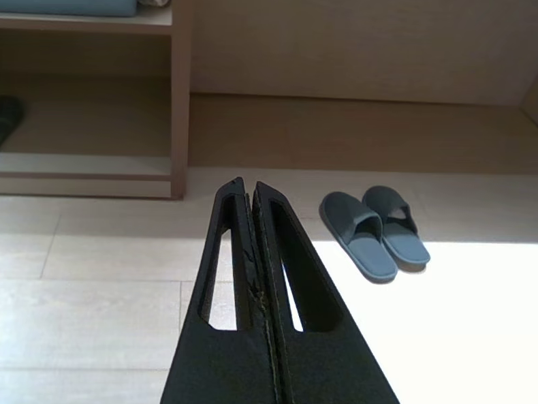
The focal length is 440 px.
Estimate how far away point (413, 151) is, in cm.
130.3
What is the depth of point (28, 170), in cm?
102.9
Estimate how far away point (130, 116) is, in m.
1.218
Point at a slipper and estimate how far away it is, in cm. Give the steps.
Location: (354, 223)
Edge pixels: (331, 193), (394, 276)
Size in pixels = √((394 - 331)² + (276 - 193)²) = 104 px
Physical size ≈ 25.5 cm
Distance = focal length × physical size / size in pixels = 440 × 25.5 / 104 = 107.9 cm
